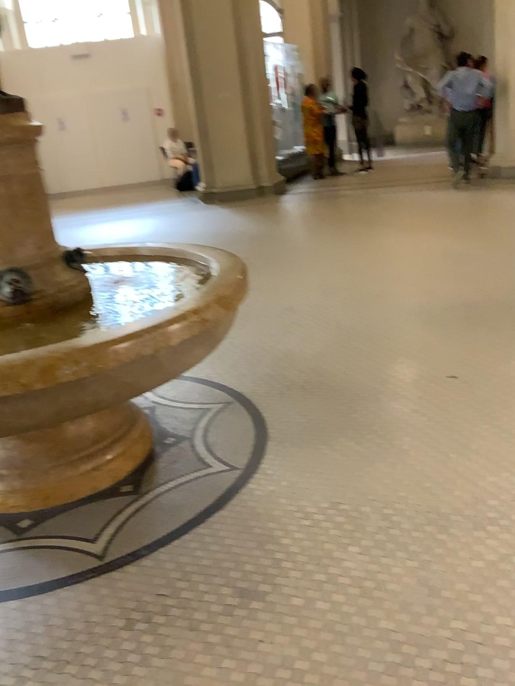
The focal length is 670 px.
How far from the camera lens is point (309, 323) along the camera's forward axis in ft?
14.8

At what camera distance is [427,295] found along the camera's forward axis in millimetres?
4840

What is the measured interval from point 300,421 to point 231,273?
834mm

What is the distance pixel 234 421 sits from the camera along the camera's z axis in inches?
129

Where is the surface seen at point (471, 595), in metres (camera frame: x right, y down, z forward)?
(0.64, 0.75, 1.98)

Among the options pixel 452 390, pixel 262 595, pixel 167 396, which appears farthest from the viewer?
pixel 167 396

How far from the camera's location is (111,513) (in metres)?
2.62

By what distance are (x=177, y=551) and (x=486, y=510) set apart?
3.62 feet

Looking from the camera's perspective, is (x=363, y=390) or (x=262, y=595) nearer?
(x=262, y=595)

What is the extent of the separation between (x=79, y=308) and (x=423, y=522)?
5.14ft

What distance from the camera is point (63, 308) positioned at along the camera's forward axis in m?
2.73

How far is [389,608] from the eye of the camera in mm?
1972

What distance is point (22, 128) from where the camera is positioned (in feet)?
8.41

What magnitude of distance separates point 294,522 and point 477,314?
2471 millimetres

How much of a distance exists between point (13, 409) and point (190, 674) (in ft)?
3.10

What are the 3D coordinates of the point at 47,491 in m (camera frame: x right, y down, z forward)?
(-0.85, 0.60, 2.72)

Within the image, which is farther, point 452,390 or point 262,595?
point 452,390

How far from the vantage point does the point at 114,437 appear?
2.93m

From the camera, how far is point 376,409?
3.22 meters

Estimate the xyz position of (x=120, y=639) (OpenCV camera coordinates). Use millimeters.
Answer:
(-406, 880, 1979)

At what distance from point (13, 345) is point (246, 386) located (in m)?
1.41

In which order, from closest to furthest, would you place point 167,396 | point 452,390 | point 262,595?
point 262,595 → point 452,390 → point 167,396

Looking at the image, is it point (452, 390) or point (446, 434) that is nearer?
point (446, 434)
